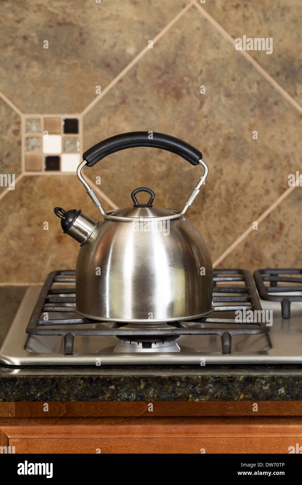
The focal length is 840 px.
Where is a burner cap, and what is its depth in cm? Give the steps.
Pixel: (147, 339)
Edges: (118, 338), (178, 337)
Size in pixels = √((178 - 118)² + (338 - 337)²) = 60 px
Actual size ≈ 8.3 cm
Depth = focal length × actual size / size in pixels = 840 × 8.3 / 60 = 116.2 cm
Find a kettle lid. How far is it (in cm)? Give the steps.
Pixel: (144, 207)
Edges: (115, 210), (178, 211)
Size in pixels = √((178 - 115)² + (211 - 210)²) = 63 px
Actual size ≈ 9.0 cm
Depth = focal length × actual size / size in pixels = 840 × 9.0 / 63 = 120.0 cm
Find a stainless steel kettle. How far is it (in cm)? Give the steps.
Pixel: (140, 249)
Edges: (125, 133), (149, 323)
Size in pixels = √((149 - 125)² + (323 - 133)²) = 192 px
Actual size ≈ 26.6 cm
Depth = focal length × actual size / size in pixels = 840 × 26.6 / 192 = 116.4 cm
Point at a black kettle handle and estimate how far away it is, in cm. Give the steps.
Pixel: (141, 142)
Edges: (83, 154), (198, 150)
Size in pixels = √((198 - 83)² + (154 - 150)²) = 115 px
Actual size ≈ 16.8 cm
Depth = focal length × actual size / size in pixels = 840 × 16.8 / 115 = 122.7 cm
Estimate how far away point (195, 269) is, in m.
1.171
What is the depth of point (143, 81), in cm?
156.3
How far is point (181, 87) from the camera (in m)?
1.567
